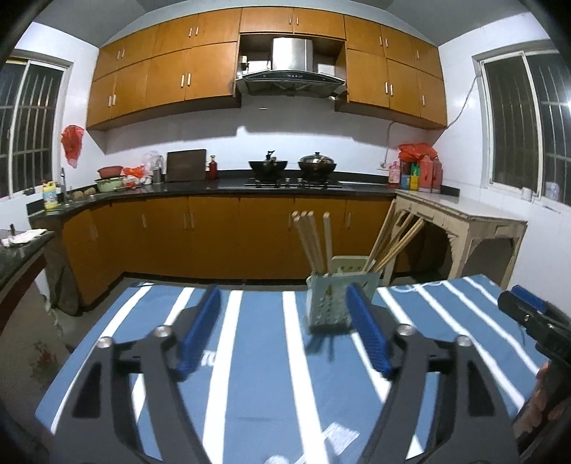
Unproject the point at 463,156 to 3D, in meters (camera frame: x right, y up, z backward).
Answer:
(1.637, 0.706, -1.422)

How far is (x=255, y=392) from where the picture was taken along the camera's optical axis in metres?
0.271

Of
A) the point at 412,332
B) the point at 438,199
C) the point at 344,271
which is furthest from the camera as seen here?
the point at 438,199

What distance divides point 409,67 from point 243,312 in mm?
2311

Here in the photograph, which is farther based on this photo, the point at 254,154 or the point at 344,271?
the point at 254,154

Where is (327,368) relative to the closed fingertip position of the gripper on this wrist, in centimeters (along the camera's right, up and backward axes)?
(7.3, -19.8, -19.0)

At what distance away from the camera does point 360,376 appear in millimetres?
296

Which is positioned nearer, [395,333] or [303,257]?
[395,333]

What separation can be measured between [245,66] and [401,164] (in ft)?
5.903

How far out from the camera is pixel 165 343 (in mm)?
69

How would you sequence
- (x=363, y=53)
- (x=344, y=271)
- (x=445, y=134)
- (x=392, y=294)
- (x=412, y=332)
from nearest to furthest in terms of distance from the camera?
(x=412, y=332)
(x=344, y=271)
(x=392, y=294)
(x=363, y=53)
(x=445, y=134)

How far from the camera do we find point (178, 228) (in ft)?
4.954

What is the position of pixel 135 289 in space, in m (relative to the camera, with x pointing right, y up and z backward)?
(-0.412, -0.156, -0.485)

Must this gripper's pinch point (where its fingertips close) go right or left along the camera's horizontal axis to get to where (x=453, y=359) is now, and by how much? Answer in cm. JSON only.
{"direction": "right", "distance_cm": 6.8}

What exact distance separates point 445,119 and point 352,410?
2.410m

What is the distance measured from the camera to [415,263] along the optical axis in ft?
5.743

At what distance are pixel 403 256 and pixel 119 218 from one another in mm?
2453

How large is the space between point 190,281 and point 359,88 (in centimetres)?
213.8

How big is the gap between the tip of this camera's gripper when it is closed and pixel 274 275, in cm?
160.0

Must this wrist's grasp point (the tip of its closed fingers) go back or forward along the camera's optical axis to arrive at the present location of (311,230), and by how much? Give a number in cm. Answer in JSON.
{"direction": "forward", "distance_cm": 16.9}

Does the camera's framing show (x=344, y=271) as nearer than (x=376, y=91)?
Yes

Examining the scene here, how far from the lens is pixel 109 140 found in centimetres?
171.1

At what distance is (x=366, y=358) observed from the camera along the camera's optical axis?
0.334 meters

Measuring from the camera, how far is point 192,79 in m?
1.332

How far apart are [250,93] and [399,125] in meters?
1.538

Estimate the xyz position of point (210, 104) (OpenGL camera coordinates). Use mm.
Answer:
(-646, 1117, -1591)

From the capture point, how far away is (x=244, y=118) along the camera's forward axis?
180.7cm
